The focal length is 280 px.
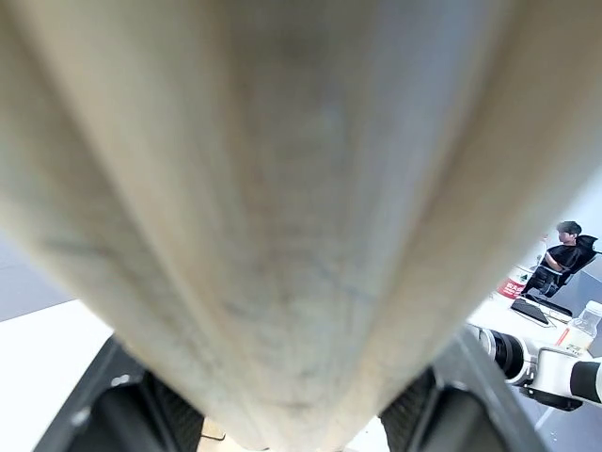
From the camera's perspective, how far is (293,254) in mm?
44

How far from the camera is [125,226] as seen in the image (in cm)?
4.3

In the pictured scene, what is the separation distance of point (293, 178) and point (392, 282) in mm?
24

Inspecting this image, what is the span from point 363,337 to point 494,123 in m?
0.040

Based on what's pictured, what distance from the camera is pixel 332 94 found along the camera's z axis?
0.035 m

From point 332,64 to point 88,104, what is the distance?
3.2 centimetres

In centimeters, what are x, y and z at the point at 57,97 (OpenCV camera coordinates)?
(-3.2, -1.9, 3.7)

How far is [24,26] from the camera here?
0.121 feet

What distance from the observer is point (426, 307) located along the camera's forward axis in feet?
0.165

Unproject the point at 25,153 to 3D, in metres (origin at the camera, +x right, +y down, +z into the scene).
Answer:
(-0.038, -0.012, 0.039)

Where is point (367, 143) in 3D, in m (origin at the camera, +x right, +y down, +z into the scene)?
(0.009, -0.013, 0.038)

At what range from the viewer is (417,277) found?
0.156 feet

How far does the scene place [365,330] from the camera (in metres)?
0.052

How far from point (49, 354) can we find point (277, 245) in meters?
0.496

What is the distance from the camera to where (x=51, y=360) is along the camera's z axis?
1.222 ft

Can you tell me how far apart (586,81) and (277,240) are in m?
0.047

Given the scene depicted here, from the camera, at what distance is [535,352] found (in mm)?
354

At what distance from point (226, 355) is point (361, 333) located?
0.026 m
